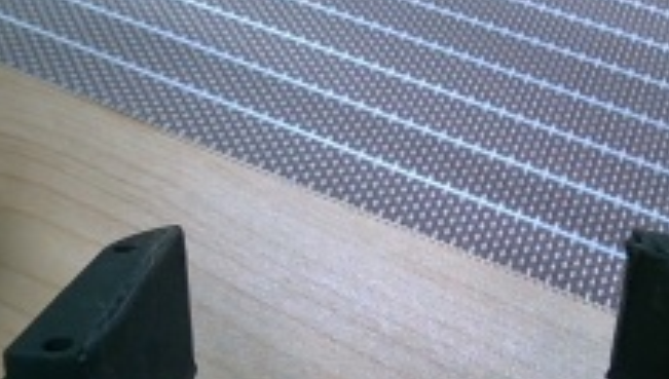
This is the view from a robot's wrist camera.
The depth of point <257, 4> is 17.3 centimetres.
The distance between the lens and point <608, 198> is 14.1 centimetres.
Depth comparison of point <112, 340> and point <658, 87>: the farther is point <658, 87>.
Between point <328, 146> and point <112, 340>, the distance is 8.3 centimetres.
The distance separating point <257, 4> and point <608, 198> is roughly 9.7 centimetres.
